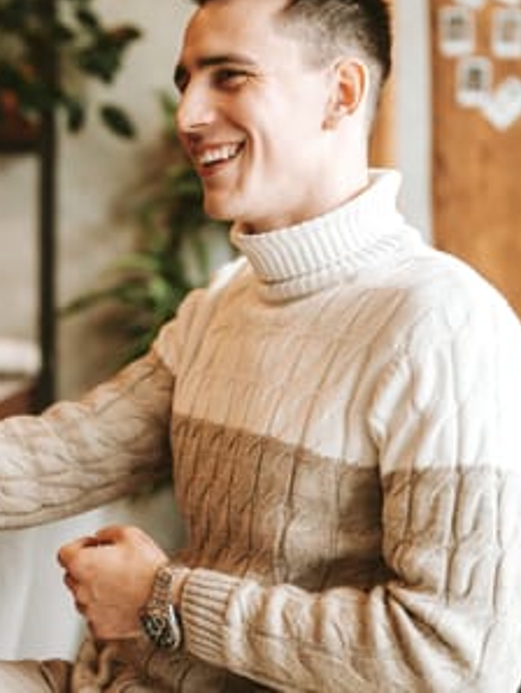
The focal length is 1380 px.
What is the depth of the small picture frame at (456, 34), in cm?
351.6
